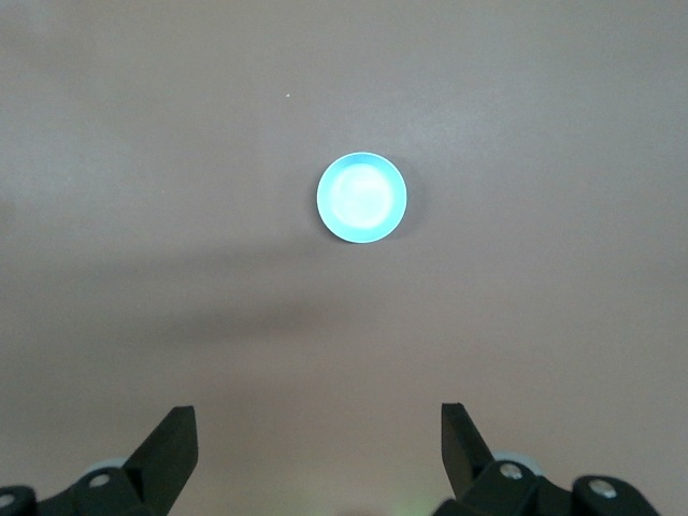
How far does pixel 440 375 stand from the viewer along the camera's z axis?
2.116ft

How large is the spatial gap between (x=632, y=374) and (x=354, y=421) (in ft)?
1.45

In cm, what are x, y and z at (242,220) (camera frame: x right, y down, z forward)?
(-15.2, -5.7, 60.7)

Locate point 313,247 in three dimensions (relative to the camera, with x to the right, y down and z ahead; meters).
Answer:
(-0.049, -0.018, 0.614)

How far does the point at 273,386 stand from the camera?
650 millimetres

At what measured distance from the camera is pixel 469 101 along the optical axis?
1.885 ft

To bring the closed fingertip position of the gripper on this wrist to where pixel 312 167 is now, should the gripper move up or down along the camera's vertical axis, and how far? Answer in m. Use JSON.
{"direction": "up", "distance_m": 0.192}

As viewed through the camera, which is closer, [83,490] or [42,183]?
[83,490]

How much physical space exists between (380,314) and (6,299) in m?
0.57

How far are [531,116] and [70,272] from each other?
0.71m

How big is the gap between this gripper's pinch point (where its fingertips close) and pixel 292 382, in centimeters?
50.8

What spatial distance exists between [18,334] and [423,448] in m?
0.66

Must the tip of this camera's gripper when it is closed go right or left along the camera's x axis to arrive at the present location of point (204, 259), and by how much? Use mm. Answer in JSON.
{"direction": "left", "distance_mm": 200}

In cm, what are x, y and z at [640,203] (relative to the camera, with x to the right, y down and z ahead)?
(42.4, -8.1, 59.5)

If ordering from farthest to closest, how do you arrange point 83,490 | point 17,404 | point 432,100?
point 17,404, point 432,100, point 83,490

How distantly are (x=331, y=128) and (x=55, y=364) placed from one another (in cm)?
56.4

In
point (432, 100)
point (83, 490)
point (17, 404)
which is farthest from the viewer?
point (17, 404)

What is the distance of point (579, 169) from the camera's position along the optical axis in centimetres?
58.8

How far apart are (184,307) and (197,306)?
0.79 inches

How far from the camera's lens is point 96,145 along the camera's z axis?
1.937ft

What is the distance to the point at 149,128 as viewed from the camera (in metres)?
0.59

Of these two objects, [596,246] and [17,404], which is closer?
[596,246]

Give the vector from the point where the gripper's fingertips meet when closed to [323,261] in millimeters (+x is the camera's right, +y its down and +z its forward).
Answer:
(-24, -57, 453)

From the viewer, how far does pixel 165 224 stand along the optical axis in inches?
23.99

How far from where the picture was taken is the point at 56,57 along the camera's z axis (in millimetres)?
570

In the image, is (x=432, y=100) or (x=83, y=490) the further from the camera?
(x=432, y=100)

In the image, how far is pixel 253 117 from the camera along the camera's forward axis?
1.909 ft
